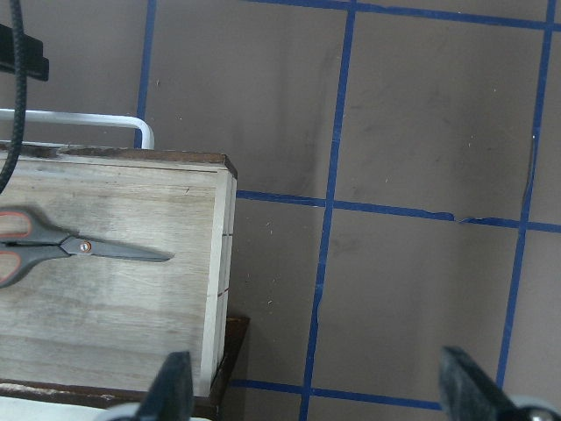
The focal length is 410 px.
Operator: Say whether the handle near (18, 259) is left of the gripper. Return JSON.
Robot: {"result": true}
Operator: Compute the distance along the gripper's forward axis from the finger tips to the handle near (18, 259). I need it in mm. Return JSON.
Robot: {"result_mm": 228}
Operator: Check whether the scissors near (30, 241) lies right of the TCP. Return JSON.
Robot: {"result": false}
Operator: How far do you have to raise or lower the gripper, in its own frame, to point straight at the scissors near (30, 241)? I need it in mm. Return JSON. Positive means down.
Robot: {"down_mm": -6}
